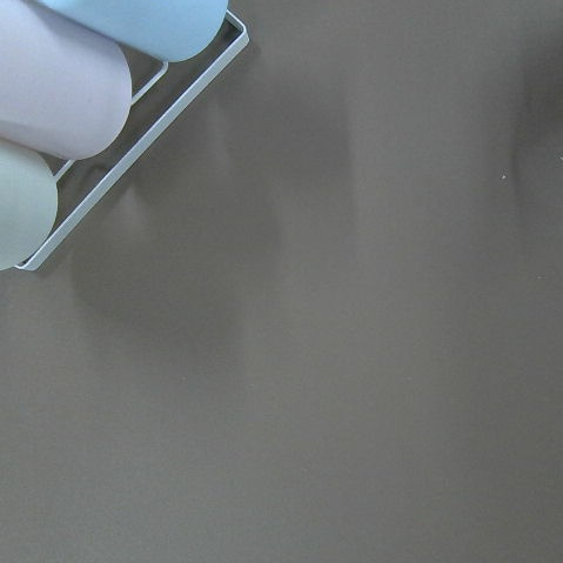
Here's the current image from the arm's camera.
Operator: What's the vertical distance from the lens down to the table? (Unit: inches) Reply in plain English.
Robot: The lens's height over the table is 15.2in.
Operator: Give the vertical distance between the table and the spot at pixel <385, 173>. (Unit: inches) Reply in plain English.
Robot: The spot at pixel <385, 173> is 0.0in above the table.
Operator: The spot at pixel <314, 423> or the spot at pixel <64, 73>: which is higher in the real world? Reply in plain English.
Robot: Of the spot at pixel <314, 423> and the spot at pixel <64, 73>, the spot at pixel <64, 73> is higher.
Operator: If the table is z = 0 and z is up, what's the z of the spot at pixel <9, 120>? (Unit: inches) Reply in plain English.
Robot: Measured up from the table, the spot at pixel <9, 120> is at 5.2in.
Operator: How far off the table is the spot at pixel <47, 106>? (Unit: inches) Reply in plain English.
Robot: The spot at pixel <47, 106> is 5.0in above the table.
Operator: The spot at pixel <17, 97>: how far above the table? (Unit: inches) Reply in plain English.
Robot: Relative to the table, the height of the spot at pixel <17, 97> is 5.5in.
